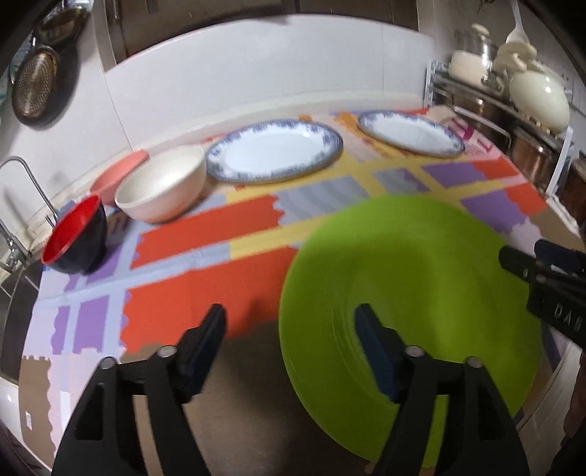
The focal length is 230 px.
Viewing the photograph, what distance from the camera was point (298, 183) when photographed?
25.8 centimetres

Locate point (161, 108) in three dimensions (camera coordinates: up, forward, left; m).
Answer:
(0.271, 0.319, 0.249)

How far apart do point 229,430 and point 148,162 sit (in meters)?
0.330

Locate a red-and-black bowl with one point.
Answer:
[74, 238]

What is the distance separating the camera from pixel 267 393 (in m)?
0.119

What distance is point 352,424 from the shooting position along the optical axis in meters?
0.085

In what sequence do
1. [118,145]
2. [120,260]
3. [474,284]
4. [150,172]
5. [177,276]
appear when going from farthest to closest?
[118,145], [150,172], [120,260], [177,276], [474,284]

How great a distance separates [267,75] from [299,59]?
74 mm

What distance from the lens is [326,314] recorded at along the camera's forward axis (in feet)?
0.450

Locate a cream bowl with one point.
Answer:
(163, 183)

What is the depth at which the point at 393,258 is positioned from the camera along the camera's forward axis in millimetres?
165

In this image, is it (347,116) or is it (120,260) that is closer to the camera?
(120,260)

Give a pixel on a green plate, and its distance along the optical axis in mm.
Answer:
[421,264], 159 mm

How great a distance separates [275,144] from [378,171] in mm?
172

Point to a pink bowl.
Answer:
[119, 175]

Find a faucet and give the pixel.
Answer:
(16, 246)

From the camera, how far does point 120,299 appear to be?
175mm

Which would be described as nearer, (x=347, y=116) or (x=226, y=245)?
(x=226, y=245)

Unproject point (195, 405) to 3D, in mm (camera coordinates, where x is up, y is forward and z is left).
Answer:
(-104, 114, 64)

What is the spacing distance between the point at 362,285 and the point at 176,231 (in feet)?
0.651

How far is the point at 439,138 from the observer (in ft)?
1.076

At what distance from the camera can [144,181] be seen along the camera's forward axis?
259 mm
